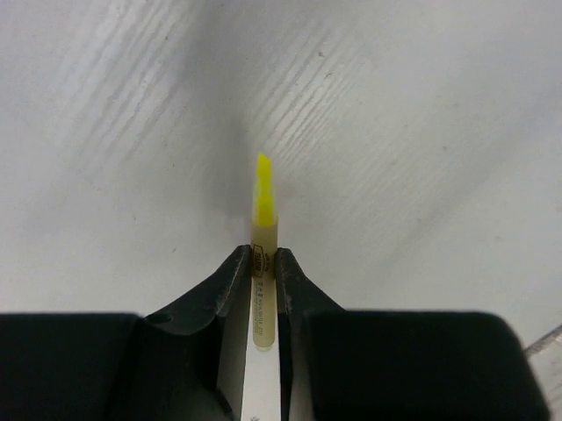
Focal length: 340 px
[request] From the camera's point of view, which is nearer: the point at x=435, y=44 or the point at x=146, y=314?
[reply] point at x=435, y=44
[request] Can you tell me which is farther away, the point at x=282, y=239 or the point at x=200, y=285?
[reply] point at x=282, y=239
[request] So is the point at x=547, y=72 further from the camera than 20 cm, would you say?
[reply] no
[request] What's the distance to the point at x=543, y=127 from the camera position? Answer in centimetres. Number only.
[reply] 16.0
